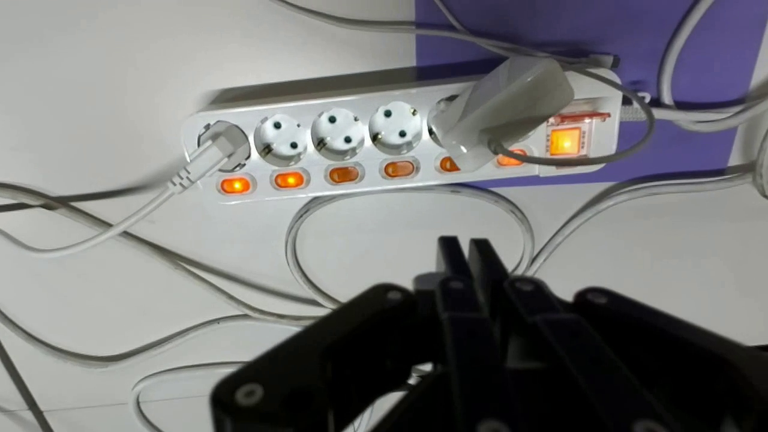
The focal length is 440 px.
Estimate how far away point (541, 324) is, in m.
0.102
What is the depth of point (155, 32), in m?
0.324
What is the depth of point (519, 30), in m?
0.324
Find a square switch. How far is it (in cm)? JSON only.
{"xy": [564, 141], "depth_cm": 32.1}
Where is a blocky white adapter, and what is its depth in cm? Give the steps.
Position in the image: (522, 99)
Edges: (441, 146), (563, 70)
Size in pixels = sqrt((563 - 441)**2 + (146 - 70)**2) = 144 px
Physical size ~ 7.3 cm
Distance = focal length * physical size / size in pixels = 440 * 7.3 / 144 = 22.3 cm
